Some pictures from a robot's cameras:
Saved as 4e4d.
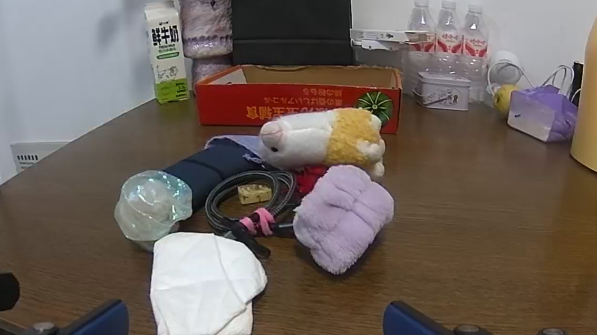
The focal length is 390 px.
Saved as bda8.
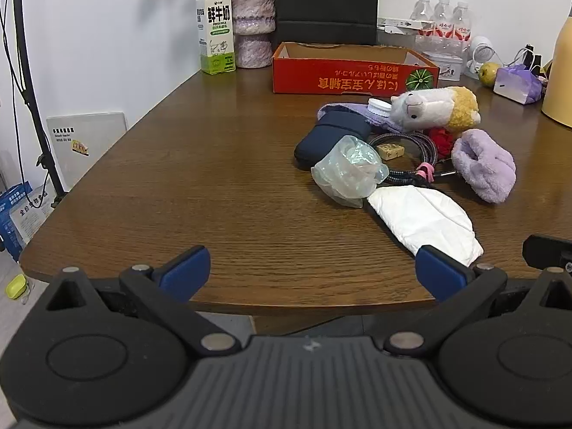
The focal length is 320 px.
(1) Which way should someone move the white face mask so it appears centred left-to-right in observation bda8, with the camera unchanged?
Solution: left
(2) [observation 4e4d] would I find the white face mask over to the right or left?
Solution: left
